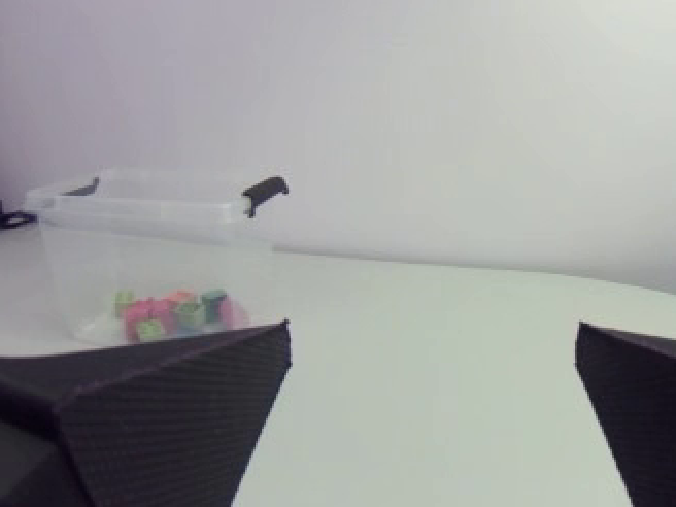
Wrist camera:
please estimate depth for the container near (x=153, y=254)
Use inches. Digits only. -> 17
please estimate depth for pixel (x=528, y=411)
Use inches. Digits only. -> 16
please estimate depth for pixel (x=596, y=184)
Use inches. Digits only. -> 27
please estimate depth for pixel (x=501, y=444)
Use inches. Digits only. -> 14
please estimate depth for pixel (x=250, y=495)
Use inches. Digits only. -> 12
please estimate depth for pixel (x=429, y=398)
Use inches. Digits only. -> 17
